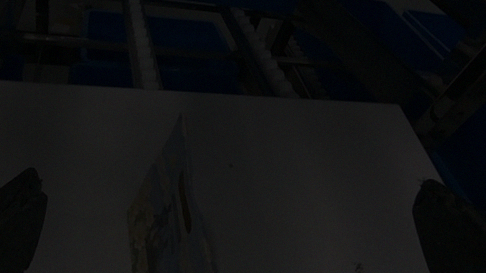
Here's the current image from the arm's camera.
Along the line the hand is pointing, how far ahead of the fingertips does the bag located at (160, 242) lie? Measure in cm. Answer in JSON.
{"answer_cm": 16.4}
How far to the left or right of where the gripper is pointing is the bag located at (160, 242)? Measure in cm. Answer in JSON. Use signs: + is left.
{"left_cm": 3.2}
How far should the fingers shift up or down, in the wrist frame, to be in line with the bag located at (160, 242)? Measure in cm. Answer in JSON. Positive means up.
{"up_cm": -20.9}
